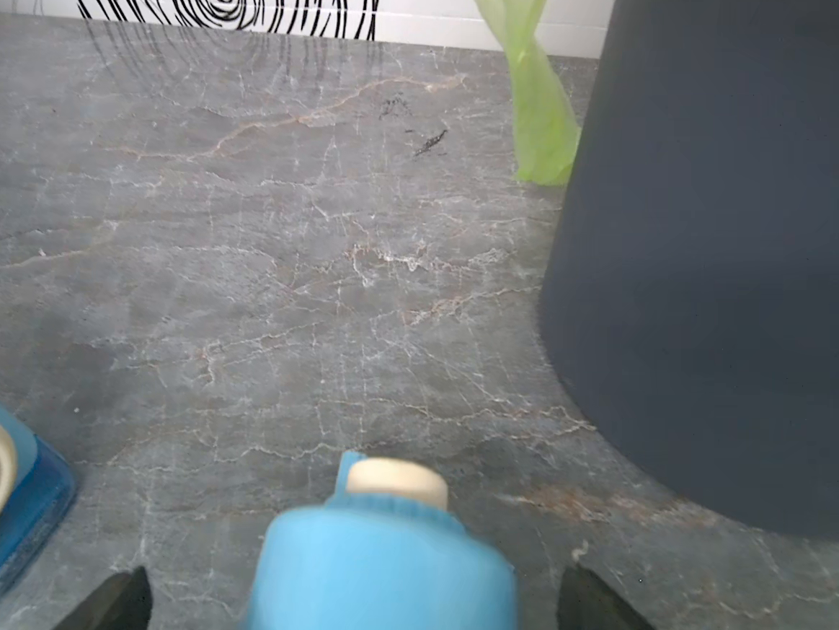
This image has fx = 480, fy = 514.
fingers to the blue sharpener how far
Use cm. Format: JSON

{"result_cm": 1}

